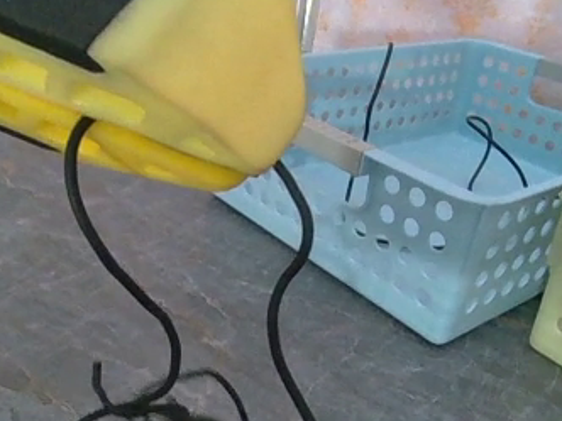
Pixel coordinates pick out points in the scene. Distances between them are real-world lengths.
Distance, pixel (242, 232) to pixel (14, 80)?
0.311 metres
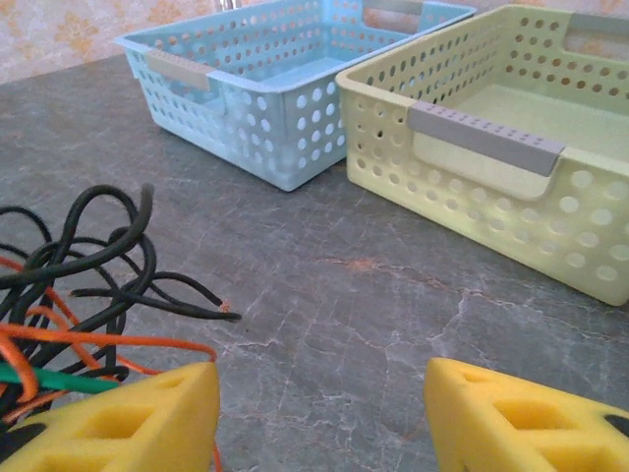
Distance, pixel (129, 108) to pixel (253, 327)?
0.336 metres
